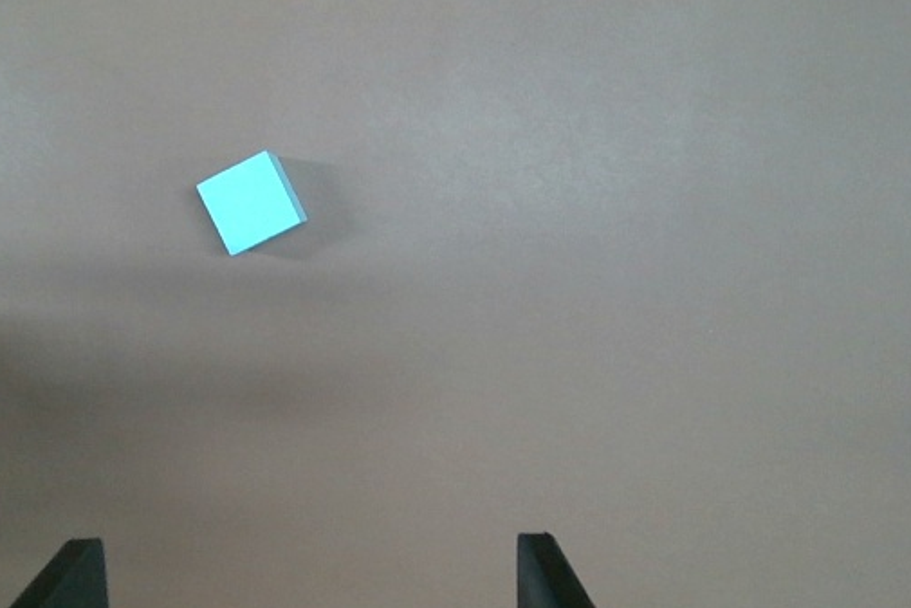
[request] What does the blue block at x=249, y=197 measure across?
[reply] 63mm
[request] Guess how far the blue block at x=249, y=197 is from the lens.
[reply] 516mm
